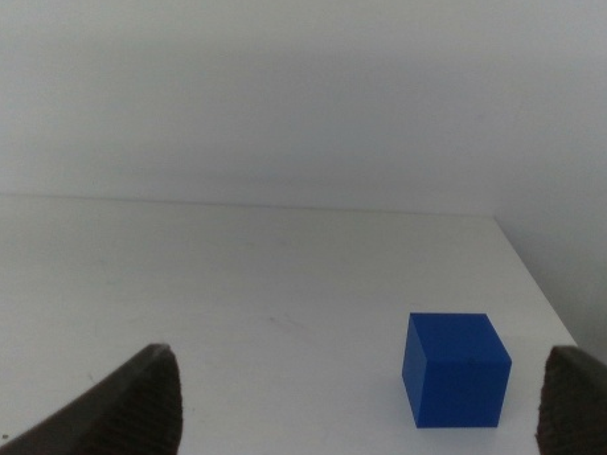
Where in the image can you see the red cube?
red cube not visible
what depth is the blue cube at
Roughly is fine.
around 33 centimeters
